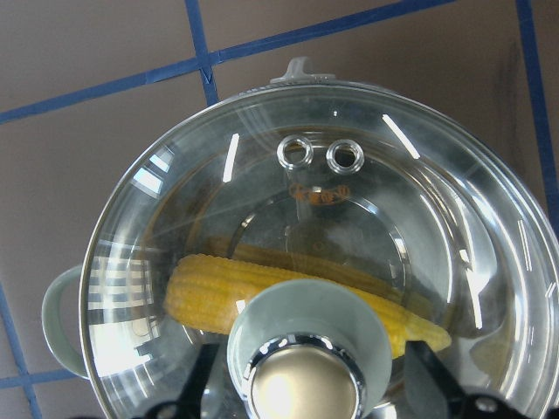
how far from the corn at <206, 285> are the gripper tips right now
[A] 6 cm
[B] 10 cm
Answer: B
